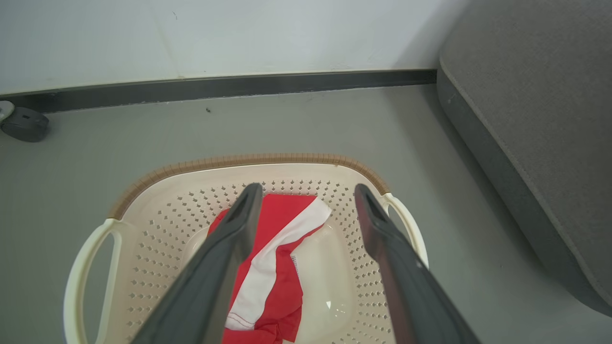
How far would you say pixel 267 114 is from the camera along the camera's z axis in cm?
48.8

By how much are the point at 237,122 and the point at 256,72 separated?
110 mm

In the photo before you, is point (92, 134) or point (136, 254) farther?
point (92, 134)

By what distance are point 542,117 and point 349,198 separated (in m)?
0.314

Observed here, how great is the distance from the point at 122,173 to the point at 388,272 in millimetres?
462

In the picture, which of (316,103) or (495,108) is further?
(316,103)

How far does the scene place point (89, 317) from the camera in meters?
0.289

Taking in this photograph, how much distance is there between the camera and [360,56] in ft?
1.642

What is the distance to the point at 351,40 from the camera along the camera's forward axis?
0.461 meters

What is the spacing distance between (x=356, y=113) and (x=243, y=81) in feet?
0.849

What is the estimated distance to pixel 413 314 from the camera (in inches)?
2.31

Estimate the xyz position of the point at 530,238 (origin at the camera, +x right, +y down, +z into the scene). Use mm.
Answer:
(392, 99, 390)

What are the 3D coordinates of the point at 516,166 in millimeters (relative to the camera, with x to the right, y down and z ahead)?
(347, -25, 371)

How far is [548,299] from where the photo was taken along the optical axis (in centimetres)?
39.8

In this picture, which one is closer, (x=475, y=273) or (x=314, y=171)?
(x=314, y=171)

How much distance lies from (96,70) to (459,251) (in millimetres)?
724

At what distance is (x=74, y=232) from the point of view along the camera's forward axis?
1.085ft

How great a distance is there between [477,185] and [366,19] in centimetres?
41.1

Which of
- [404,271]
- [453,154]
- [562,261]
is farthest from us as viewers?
[453,154]

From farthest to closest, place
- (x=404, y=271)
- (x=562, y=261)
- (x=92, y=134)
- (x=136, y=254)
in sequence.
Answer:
(x=92, y=134)
(x=562, y=261)
(x=136, y=254)
(x=404, y=271)

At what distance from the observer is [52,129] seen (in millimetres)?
396

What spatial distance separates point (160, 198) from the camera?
254 mm

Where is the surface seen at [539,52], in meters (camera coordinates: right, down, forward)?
(0.339, -0.190, 0.317)
